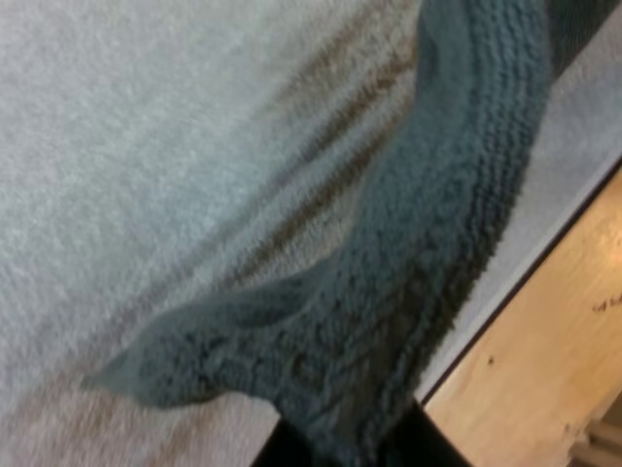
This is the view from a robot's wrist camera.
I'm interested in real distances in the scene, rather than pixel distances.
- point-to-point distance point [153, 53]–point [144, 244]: 12 cm
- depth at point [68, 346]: 37 cm
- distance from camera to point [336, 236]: 39 cm
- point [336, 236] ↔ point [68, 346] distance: 18 cm
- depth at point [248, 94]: 39 cm
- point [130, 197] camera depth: 38 cm
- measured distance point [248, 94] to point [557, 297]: 25 cm
